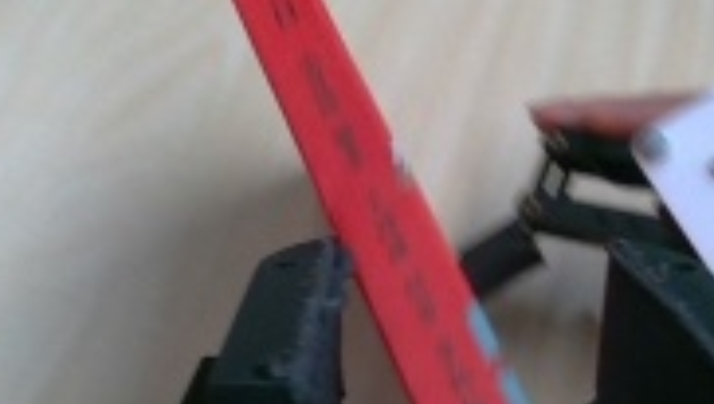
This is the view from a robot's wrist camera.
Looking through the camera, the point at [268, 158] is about 314 mm away.
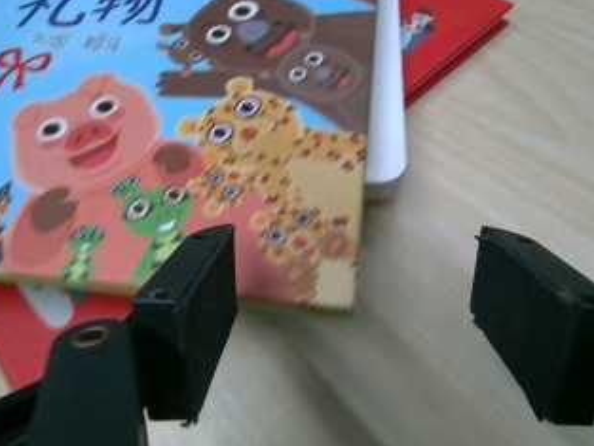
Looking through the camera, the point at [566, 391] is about 61 mm away.
